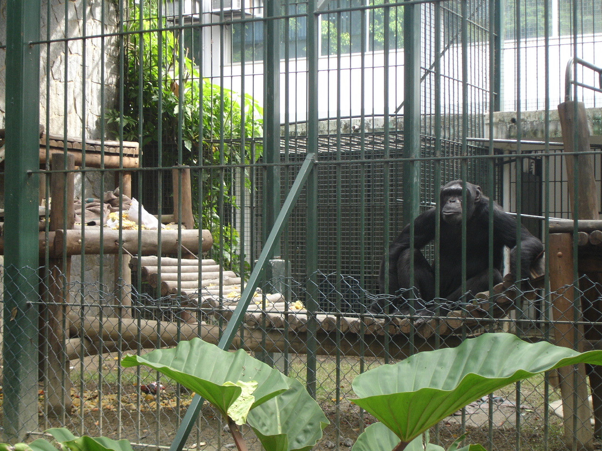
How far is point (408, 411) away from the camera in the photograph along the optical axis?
1.52 metres

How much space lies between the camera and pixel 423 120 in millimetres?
7082

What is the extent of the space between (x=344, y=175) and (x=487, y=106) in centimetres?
240

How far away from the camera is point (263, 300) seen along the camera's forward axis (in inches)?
133

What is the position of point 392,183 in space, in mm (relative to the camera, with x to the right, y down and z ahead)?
(1200, -549, 7418)

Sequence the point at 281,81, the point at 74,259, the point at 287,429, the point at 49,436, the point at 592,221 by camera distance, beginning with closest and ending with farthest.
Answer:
1. the point at 287,429
2. the point at 592,221
3. the point at 49,436
4. the point at 74,259
5. the point at 281,81

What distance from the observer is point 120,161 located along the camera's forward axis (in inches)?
150

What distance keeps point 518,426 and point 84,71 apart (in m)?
3.42

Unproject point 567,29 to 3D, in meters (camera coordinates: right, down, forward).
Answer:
(4.52, -3.33, 9.65)

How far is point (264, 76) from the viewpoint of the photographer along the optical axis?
3.85 metres

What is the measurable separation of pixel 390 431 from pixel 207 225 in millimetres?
6326

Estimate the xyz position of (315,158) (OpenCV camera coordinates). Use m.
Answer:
(0.09, -0.41, 3.47)

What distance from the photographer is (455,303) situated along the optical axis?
10.2ft

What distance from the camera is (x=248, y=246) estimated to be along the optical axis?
9047 mm

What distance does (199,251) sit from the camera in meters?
3.59

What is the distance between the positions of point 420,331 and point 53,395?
277 centimetres

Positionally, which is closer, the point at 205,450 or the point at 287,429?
the point at 287,429

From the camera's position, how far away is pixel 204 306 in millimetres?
3807

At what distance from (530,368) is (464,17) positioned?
2.18 m

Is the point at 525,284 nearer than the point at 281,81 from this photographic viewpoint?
Yes

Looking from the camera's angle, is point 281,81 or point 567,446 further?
point 281,81

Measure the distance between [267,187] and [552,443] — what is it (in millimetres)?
3127

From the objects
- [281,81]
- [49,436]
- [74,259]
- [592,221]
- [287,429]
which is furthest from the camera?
[281,81]
